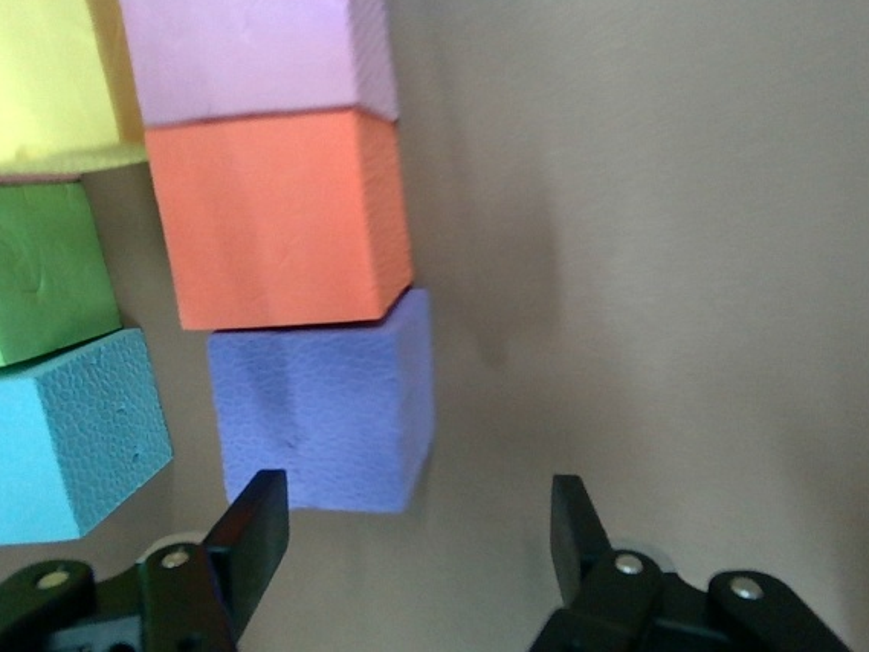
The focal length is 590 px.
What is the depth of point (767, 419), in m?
0.222
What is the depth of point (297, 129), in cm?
16.1
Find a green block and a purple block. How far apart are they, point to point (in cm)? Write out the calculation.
Green block: at (29, 275), depth ≈ 20.1 cm
Purple block: at (327, 405), depth ≈ 17.3 cm
Offset in the image plane ≈ 11.5 cm
Depth offset = 20.1 − 17.3 = 2.8 cm
Straight-line distance = √(offset in the image plane² + depth offset²) = √(11.5² + 2.8²) = 11.8 cm
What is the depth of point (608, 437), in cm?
23.0
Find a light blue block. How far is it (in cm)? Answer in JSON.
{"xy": [60, 437], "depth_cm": 19.4}
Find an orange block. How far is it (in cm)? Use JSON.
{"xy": [286, 219], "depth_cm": 16.6}
